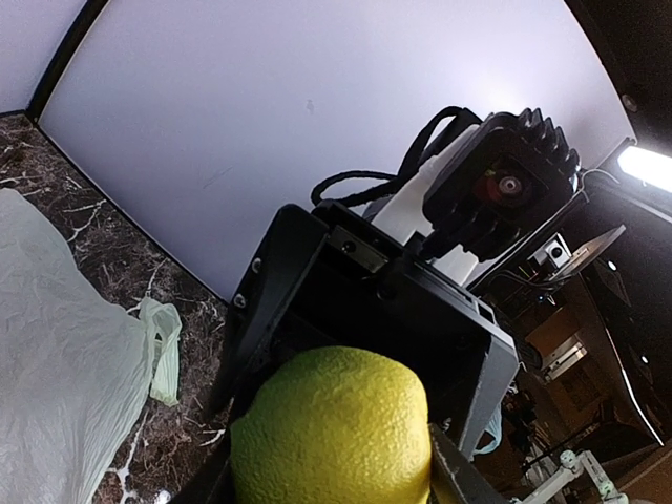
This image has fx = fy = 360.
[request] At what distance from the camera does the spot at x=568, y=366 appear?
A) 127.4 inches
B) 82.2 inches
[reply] A
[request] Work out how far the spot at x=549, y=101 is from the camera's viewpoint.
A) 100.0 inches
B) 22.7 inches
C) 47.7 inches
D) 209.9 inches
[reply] B
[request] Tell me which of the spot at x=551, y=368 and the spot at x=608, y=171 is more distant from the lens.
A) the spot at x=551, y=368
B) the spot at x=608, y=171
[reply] A
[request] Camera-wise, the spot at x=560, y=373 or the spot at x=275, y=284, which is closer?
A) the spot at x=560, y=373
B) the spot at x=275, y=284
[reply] B
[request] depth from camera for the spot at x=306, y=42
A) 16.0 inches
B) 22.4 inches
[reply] B
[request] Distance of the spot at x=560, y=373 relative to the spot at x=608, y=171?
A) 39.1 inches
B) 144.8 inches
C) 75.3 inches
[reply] B
